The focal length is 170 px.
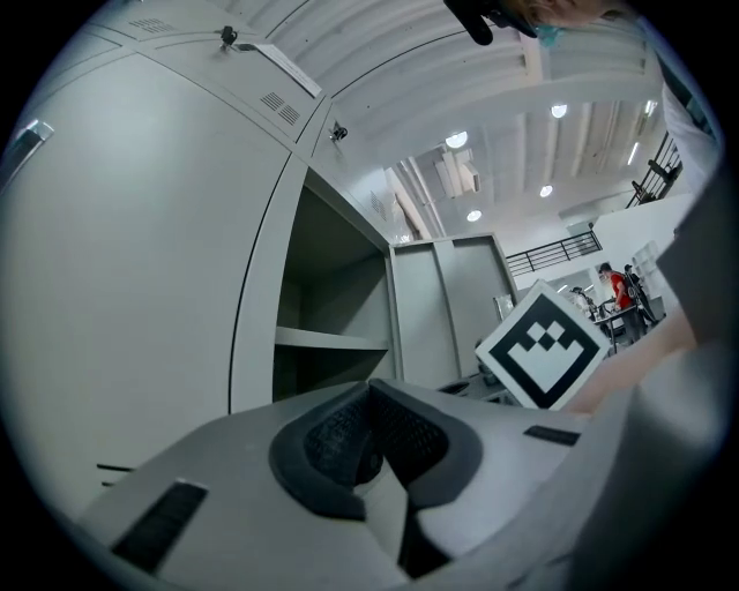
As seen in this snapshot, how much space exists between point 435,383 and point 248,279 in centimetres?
32.6

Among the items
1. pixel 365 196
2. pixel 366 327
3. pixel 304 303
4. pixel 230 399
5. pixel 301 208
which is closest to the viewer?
pixel 230 399

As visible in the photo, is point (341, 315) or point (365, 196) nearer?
point (365, 196)

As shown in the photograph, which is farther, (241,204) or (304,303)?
(304,303)

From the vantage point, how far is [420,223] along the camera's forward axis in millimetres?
5100

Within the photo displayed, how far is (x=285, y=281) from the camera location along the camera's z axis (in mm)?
574

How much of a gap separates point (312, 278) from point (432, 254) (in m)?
0.400

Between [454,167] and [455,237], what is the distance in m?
5.303

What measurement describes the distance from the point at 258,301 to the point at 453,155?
5.545m

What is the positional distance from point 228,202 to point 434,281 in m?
0.354

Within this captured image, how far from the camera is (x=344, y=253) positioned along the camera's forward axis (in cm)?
42.8

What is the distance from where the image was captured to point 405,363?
316 millimetres

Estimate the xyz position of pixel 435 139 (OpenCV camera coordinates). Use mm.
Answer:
(531, -1261, 1081)

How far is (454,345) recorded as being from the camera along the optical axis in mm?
303

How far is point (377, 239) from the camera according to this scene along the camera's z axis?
371mm

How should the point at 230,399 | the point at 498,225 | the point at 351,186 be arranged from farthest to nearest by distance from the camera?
the point at 498,225 > the point at 351,186 > the point at 230,399

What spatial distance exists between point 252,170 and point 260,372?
18.2 cm

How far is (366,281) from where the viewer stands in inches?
18.23

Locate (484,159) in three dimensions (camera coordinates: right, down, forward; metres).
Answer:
(3.164, -3.744, 3.595)

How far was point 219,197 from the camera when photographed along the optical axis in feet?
0.332

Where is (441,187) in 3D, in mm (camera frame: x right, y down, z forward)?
(2098, -3151, 4444)

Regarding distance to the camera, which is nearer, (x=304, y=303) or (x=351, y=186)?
(x=351, y=186)

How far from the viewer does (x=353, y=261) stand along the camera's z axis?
0.471m
